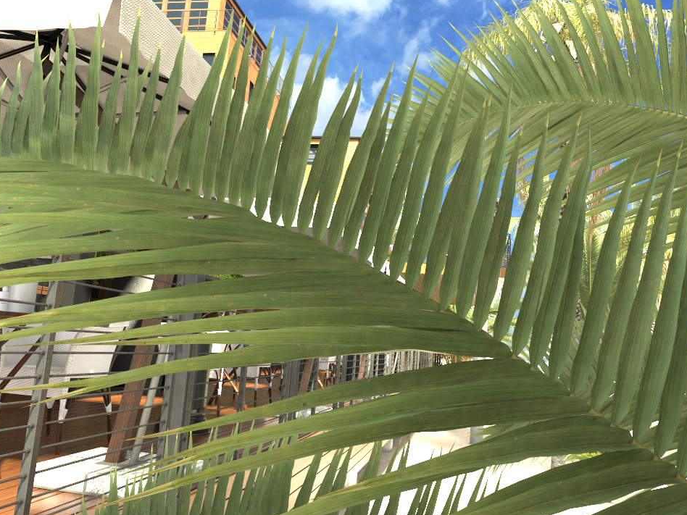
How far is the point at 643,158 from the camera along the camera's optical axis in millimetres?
1176

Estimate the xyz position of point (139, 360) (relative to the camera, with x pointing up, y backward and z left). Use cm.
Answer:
(-49, -311, 98)

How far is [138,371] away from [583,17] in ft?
4.53

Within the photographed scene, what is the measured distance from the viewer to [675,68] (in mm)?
1235

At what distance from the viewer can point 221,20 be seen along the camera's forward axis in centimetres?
3246

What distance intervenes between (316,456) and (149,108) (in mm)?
802

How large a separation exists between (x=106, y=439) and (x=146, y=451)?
489 mm

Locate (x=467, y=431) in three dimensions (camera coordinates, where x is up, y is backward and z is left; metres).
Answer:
(-5.57, -20.72, -3.96)

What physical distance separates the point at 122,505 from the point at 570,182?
201cm

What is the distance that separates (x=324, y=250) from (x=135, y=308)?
21 cm

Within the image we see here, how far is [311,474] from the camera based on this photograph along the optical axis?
1.24 meters

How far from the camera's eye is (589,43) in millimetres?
1395

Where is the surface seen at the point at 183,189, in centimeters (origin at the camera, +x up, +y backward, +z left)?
(7, -70, 17)

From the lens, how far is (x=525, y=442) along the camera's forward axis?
37 cm

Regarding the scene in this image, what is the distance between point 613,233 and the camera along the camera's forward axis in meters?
0.61

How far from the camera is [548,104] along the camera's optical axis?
152cm

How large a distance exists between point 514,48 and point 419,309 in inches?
50.3

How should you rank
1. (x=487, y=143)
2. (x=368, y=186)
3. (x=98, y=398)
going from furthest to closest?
(x=98, y=398) → (x=487, y=143) → (x=368, y=186)

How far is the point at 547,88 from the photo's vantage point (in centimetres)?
153

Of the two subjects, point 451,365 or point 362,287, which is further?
point 362,287

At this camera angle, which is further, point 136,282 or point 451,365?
point 136,282

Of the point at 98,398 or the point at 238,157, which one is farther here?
the point at 98,398

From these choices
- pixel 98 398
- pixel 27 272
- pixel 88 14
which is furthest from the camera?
pixel 98 398
